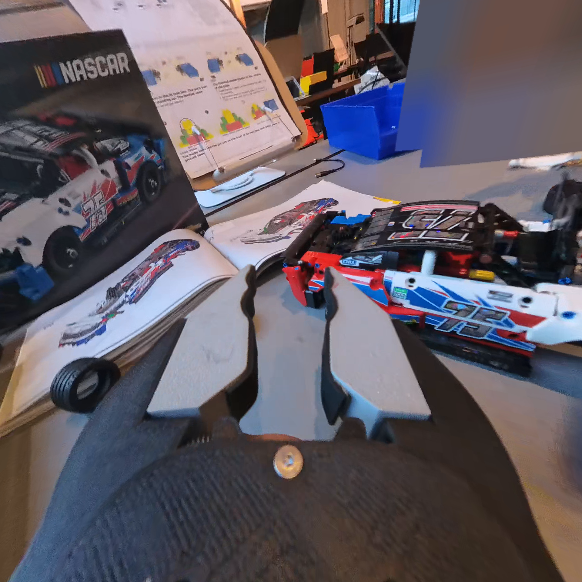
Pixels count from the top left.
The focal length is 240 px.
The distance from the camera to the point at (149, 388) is 2.7 in.
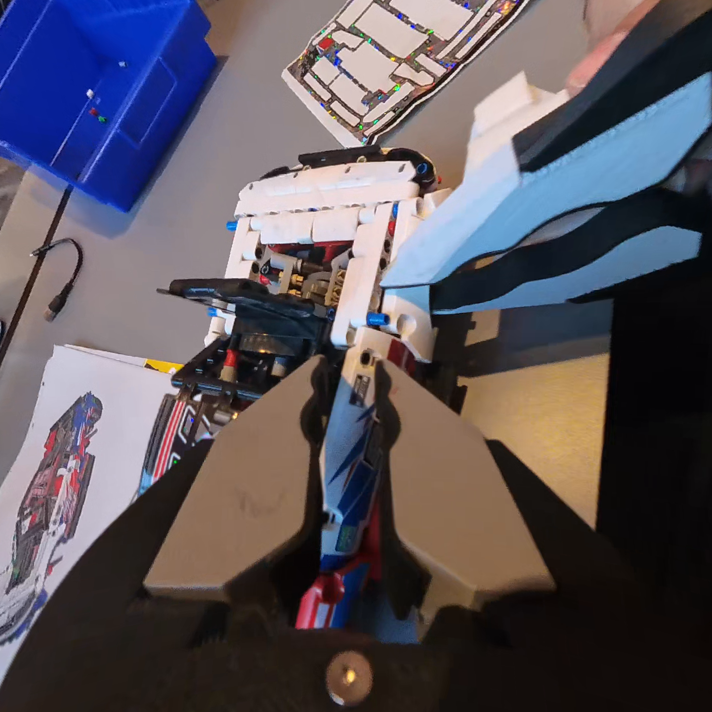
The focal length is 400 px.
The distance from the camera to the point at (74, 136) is 22.4 in.
